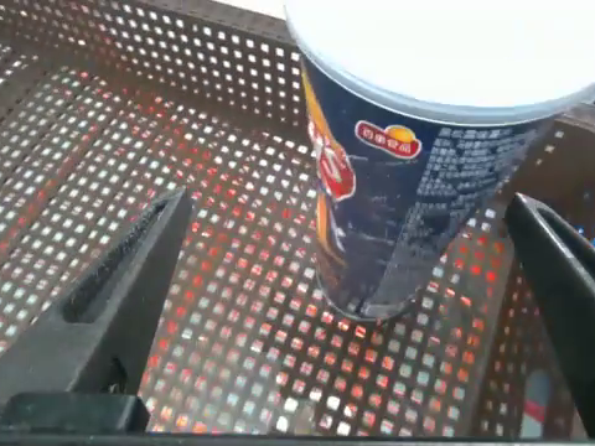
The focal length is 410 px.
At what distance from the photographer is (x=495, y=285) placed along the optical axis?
10.02 inches

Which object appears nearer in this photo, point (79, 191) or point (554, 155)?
point (554, 155)

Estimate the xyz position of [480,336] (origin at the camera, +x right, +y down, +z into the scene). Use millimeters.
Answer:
(113, 70, 244)

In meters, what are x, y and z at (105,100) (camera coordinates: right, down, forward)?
(-0.160, -0.102, 0.347)

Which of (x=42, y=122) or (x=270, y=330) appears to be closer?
(x=270, y=330)

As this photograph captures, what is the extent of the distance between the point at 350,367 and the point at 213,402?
84 mm

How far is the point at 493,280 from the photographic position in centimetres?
25.5

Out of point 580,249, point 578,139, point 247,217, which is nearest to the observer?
point 580,249

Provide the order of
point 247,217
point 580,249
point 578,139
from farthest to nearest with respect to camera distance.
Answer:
point 247,217 > point 578,139 > point 580,249

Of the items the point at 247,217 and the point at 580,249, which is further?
the point at 247,217

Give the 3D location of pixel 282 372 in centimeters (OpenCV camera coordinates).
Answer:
(-0.9, 9.0, 24.4)

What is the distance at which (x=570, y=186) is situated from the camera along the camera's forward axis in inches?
9.19

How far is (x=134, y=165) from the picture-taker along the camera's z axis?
12.46 inches

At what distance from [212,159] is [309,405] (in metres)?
0.186

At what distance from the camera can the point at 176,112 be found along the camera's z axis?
0.333m

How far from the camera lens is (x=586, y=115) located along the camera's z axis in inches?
8.50

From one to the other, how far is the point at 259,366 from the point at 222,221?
10.2cm

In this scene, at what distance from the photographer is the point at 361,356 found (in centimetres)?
24.6

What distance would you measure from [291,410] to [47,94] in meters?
0.327

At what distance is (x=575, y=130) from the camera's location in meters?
0.217

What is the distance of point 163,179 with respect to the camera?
0.309 meters

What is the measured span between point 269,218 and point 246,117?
0.084 metres
